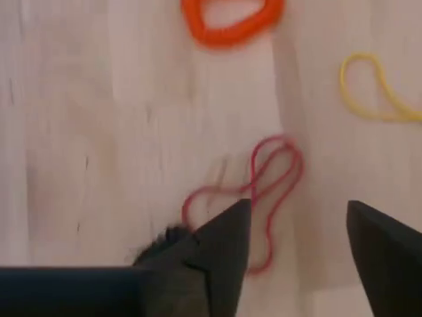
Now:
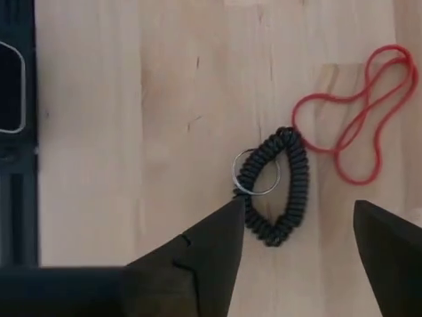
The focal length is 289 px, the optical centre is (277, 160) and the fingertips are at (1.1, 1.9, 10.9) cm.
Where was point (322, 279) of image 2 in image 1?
out of view
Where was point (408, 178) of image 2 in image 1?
[301, 262]
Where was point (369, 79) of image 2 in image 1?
[255, 169]
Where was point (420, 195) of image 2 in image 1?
[314, 279]
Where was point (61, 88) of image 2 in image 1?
out of view
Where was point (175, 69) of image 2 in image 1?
[63, 169]
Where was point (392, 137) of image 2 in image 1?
[284, 223]
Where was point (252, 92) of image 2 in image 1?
[143, 187]
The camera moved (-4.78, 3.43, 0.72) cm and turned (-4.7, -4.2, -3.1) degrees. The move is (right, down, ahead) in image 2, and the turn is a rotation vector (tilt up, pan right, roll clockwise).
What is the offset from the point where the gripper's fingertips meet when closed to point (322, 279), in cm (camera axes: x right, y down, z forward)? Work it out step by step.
Same point in image 1: out of view, so can't triangulate
Estimated depth ~ 15.1 cm
Right of the camera = (x - centre x) * depth / focal length = (322 - 277) * 15.1 / 289 = 2.4 cm
Down from the camera = (y - centre y) * depth / focal length = (279 - 160) * 15.1 / 289 = 6.2 cm
From the fingertips = (right, down, depth) - fingertips = (2.4, 6.2, 15.1) - (1.1, 1.9, 10.9) = (1.3, 4.3, 4.2) cm
If I closed now, would that point be between the fingertips? no
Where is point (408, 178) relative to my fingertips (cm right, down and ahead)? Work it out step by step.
Same point in image 1: (301, 262)
Lens distortion: small
Corrected for the turn = (301, 262) rotated by (4.7, 4.2, 3.1) degrees = (317, 238)
Shift in x = 317 - 408 = -91 px
Pixels from centre = 317 - 277 = 40 px
Depth = (focal length * move right - pixels from centre * move ahead) / shift = (289 * (-4.78) - 40 * 0.72) / (-91) = (-1381.42 - 28.8) / (-91) = -1410.22 / (-91) = 15.5 cm
Right of the camera = (x - centre x) * depth / focal length = (408 - 277) * 15.5 / 289 = 7.0 cm
Down from the camera = (y - centre y) * depth / focal length = (178 - 160) * 15.5 / 289 = 1.0 cm
From the fingertips = (right, down, depth) - fingertips = (7.0, 1.0, 15.5) - (1.1, 1.9, 10.9) = (5.9, -0.9, 4.6) cm
If I closed now, would that point be between the fingertips? no
